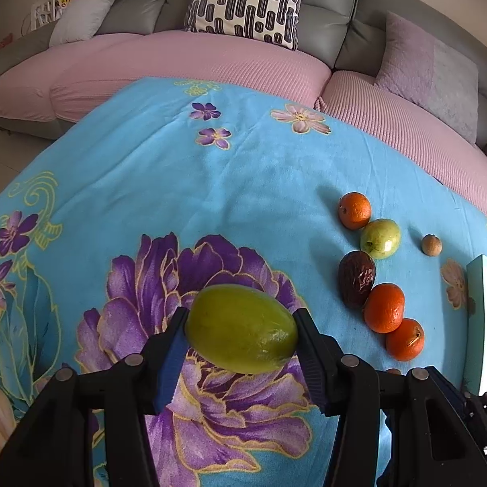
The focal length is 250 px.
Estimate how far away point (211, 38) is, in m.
0.52
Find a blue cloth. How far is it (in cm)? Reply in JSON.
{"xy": [154, 190], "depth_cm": 20.8}
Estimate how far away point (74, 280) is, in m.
0.16
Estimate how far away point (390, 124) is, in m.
0.38
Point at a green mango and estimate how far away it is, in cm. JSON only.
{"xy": [241, 328], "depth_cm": 9.1}
